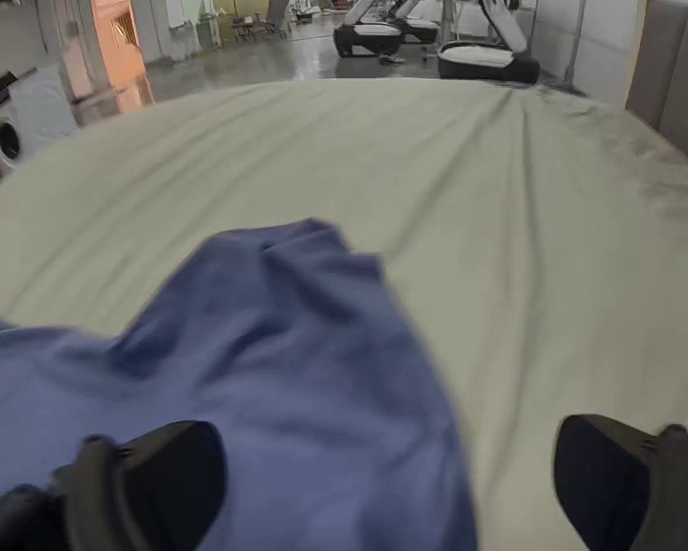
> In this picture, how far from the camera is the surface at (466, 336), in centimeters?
18.7 centimeters
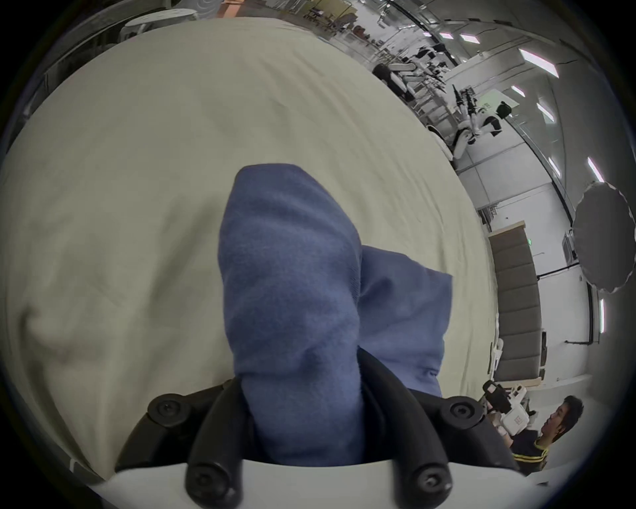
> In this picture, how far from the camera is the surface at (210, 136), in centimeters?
14.6 centimeters
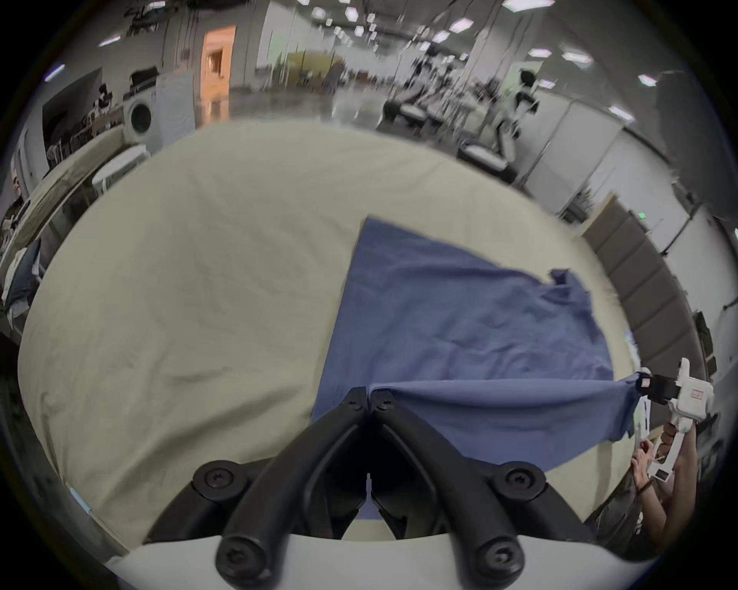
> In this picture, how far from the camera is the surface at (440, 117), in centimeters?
338.5 centimeters
